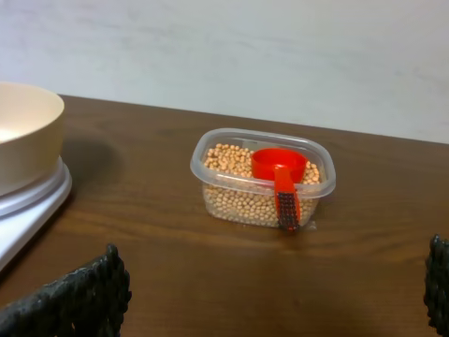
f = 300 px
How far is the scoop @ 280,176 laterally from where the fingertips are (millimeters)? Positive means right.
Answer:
10
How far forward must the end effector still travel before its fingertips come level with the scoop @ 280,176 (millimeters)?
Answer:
208
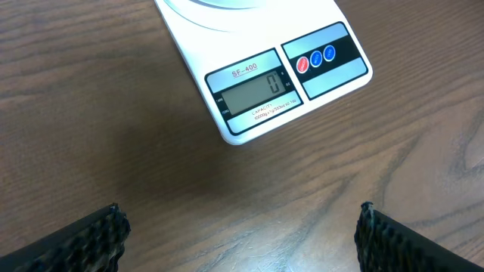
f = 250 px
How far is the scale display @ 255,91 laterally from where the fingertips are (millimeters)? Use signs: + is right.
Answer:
10
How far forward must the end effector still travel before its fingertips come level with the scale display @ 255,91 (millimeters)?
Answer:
127
